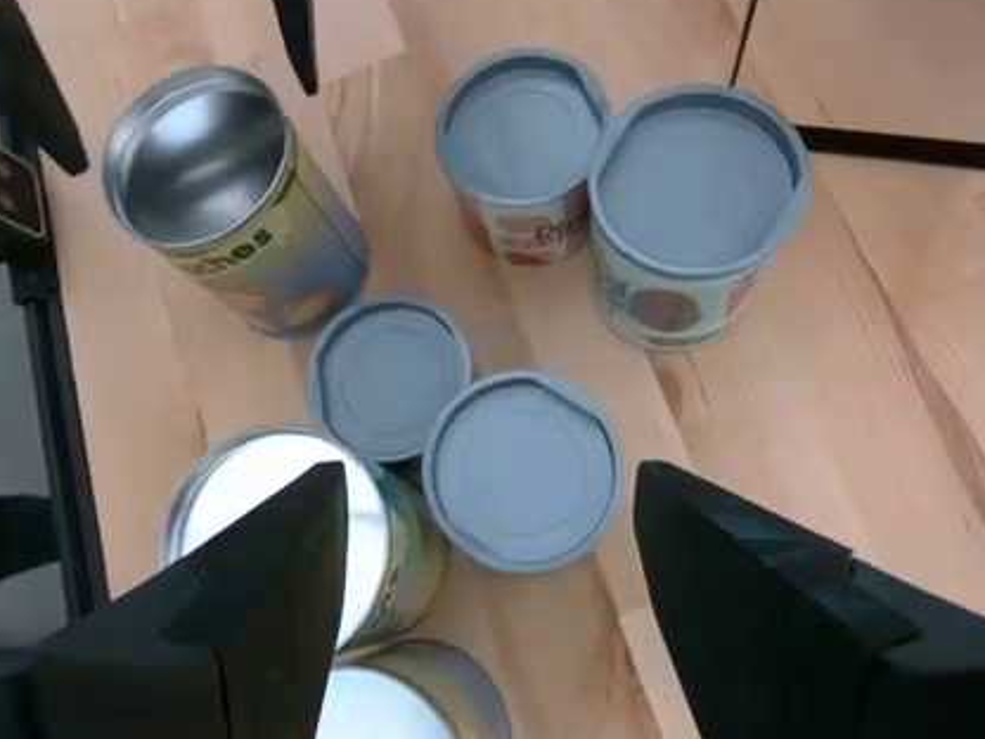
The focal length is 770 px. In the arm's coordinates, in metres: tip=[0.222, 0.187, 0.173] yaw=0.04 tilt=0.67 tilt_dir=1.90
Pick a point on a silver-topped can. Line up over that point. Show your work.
Silver-topped can: at (396, 545)
Where the gripper would land: (564, 540)
Error right in the picture ≈ -0.044 m
Error up in the picture ≈ -0.002 m
Picture right, in the arm's axes = (cos(yaw), sin(yaw)) = (cos(0.04), sin(0.04)) = (0.999, 0.040)
Picture up, in the arm's axes = (-sin(yaw), cos(yaw)) = (-0.040, 0.999)
Move = error right × picture right + error up × picture up = -0.044 × (0.999, 0.040) + (-0.002) × (-0.040, 0.999) = (-0.044, -0.004) m
New position = tip + move = (0.222, 0.187) + (-0.044, -0.004) = (0.178, 0.183) m
Distance to move = √((-0.044)² + (-0.004)²) = 0.044 m
Lined up before moving (within 0.02 m)? 0.044 ≥ 0.02, so no
